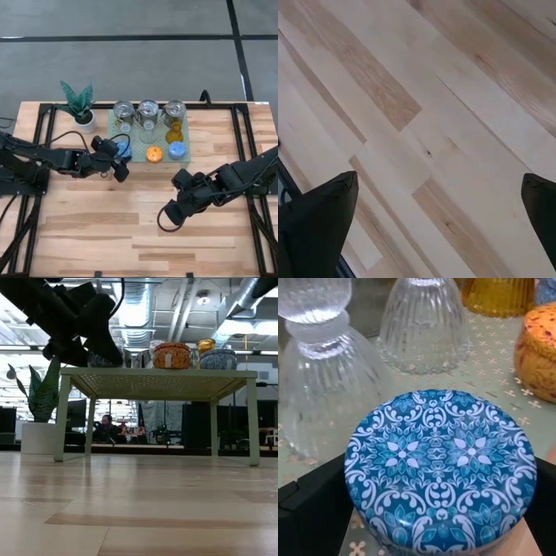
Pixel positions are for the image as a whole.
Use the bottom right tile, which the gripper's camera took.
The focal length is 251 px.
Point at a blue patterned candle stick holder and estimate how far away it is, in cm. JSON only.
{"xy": [439, 463], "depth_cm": 7.7}
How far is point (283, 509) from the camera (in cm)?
5.8
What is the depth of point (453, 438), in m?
0.083
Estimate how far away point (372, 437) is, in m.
0.085
